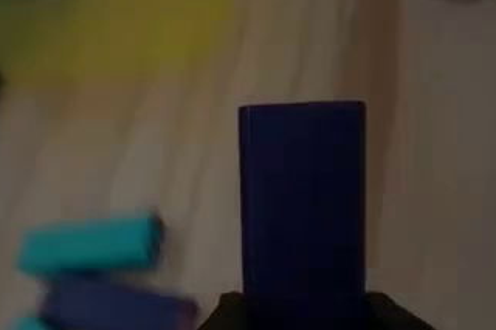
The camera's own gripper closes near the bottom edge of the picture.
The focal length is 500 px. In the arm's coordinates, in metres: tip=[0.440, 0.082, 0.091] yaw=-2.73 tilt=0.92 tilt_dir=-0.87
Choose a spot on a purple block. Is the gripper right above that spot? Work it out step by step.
Purple block: pixel (301, 240)
Going straight down, the gripper lands at: (308, 316)
Gap right in the picture ≈ 0.005 m
Gap up in the picture ≈ 0.009 m
Picture right, in the arm's axes = (cos(yaw), sin(yaw)) = (cos(-2.73), sin(-2.73)) = (-0.916, -0.400)
Picture up, in the arm's axes = (-sin(yaw), cos(yaw)) = (0.400, -0.916)
Move = gap right × picture right + gap up × picture up = 0.005 × (-0.916, -0.400) + 0.009 × (0.400, -0.916) = (-0.001, -0.010) m
Goal = tip + move = (0.440, 0.082) + (-0.001, -0.010) = (0.439, 0.072) m
Length of the move = √((-0.001)² + (-0.010)²) = 0.010 m
Lined up (within 0.02 m)? 0.010 < 0.02, so yes
